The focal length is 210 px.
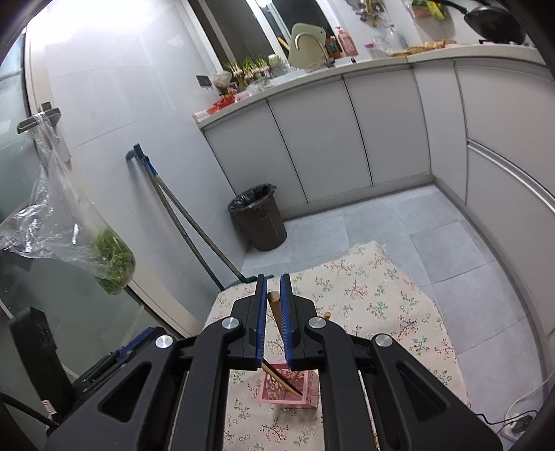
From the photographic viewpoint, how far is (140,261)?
1.519 ft

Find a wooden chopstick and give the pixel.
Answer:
(275, 310)

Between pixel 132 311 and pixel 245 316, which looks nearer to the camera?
pixel 245 316

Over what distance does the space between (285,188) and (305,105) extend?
492mm

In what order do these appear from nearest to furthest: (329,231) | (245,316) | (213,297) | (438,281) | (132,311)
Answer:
(245,316) < (132,311) < (438,281) < (213,297) < (329,231)

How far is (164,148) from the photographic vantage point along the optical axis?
0.777 m

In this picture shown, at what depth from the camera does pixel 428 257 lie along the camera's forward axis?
0.713m

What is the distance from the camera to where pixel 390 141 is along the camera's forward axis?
0.959m

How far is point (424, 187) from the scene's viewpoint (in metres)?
1.058

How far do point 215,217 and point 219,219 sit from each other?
1.42 inches

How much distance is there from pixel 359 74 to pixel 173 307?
1.234 m

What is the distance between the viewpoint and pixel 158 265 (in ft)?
2.112

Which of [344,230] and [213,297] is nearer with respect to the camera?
[213,297]

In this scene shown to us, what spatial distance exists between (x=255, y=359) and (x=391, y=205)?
1.222 metres

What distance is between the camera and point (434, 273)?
0.644 m

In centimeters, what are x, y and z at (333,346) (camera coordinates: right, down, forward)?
(2.1, 4.1, 6.4)

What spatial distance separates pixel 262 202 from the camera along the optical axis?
1031 mm

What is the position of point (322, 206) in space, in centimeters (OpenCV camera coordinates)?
(29.2, -14.0, 127.2)

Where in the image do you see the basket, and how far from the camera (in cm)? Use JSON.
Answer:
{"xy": [289, 390], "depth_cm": 28.9}
